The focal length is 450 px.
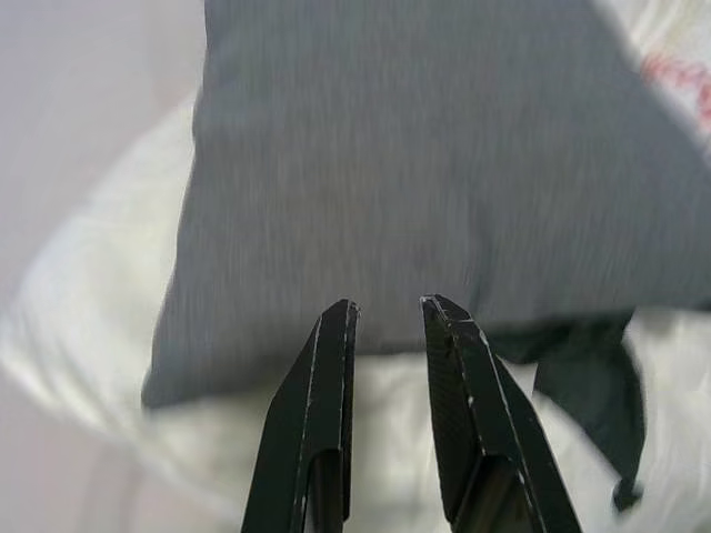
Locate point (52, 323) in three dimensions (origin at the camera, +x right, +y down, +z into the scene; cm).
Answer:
(-16.6, 3.2, 24.4)

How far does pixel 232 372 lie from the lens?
18.6 cm

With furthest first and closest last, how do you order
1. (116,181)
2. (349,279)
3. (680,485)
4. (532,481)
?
(116,181)
(680,485)
(349,279)
(532,481)

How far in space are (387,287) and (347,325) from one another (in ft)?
0.27

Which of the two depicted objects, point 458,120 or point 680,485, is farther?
point 680,485

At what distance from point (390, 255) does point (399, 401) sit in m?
0.10

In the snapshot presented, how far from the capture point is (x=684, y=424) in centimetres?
25.4

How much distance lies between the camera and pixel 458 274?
7.09 inches

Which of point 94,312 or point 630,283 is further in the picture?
point 94,312

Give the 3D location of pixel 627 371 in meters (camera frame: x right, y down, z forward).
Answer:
(0.144, 0.058, 0.246)

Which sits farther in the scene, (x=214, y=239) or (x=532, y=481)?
(x=214, y=239)

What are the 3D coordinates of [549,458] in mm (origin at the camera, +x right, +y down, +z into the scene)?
(28, 29, 68)

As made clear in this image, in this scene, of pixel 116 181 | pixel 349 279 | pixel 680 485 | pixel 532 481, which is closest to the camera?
pixel 532 481

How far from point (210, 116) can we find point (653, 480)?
0.962 ft

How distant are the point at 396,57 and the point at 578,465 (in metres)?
0.22

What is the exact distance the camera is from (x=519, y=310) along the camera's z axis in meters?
0.19

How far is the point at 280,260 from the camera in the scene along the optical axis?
18.2cm

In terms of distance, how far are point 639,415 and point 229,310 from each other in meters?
0.22

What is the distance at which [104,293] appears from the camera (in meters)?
0.25

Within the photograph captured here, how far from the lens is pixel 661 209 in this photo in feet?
0.58

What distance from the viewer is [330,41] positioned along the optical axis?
0.724 ft

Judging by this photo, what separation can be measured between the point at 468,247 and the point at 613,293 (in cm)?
6.5

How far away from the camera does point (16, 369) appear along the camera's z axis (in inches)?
9.52
